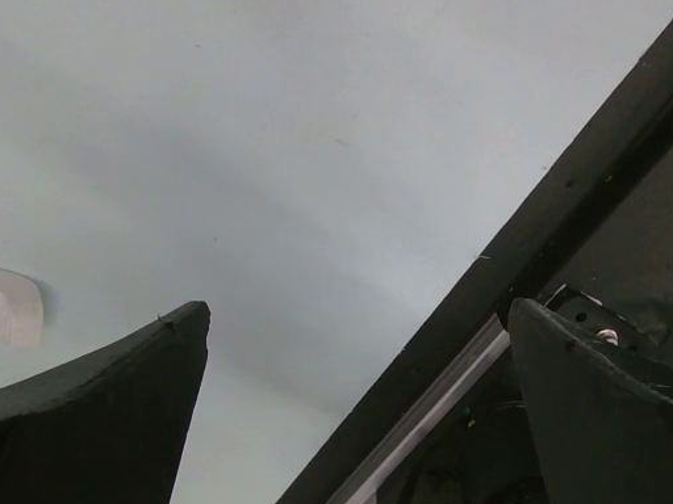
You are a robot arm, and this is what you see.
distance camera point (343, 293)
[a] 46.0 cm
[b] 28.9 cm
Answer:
b
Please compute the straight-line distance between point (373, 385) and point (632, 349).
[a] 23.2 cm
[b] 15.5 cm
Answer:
b
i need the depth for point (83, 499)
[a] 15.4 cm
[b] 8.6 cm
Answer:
b
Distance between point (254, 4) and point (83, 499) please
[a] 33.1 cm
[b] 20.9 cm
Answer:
b
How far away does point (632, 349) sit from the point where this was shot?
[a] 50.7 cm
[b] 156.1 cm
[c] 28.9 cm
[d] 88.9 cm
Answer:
c
